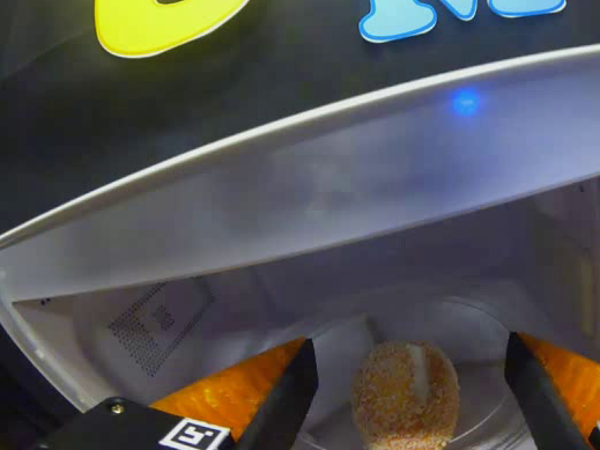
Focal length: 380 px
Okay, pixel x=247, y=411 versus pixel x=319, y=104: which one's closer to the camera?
That would be pixel x=247, y=411.
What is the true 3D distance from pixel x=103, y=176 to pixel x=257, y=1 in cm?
I get 36.0 centimeters.
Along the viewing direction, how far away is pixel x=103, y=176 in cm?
50.9 centimeters from the camera.
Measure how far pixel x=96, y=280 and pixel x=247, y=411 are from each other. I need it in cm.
Looks like 6.2 centimeters.
